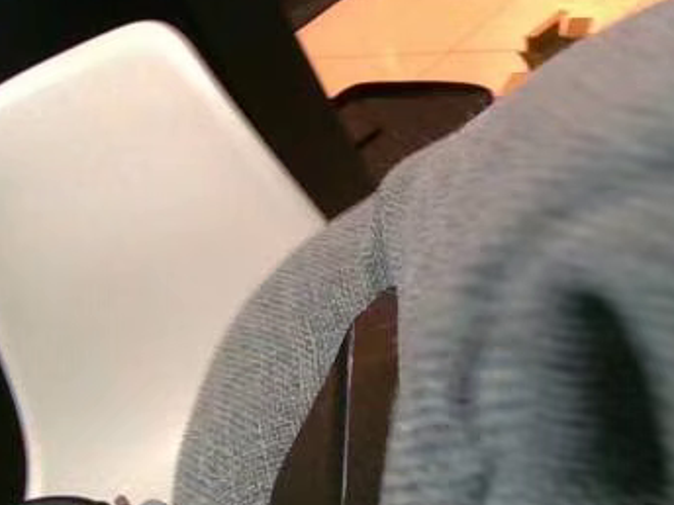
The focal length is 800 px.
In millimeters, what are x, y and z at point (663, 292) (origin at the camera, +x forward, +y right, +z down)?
(58, 24, 3)

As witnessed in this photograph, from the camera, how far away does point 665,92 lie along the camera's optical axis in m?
0.061

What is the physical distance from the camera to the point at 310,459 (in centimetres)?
7.6

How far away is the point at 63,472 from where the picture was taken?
77.9 centimetres

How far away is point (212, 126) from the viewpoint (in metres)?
0.684

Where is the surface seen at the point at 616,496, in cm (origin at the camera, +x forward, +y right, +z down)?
(5.9, 2.1, 1.8)

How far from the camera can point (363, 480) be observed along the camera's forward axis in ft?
0.232

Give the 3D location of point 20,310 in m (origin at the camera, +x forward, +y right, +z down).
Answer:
(0.759, -0.292, 0.052)

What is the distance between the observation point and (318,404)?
0.084 m

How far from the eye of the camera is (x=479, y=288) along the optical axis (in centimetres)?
6.4

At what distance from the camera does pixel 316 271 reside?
0.124 metres

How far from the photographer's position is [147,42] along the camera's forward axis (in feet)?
2.265
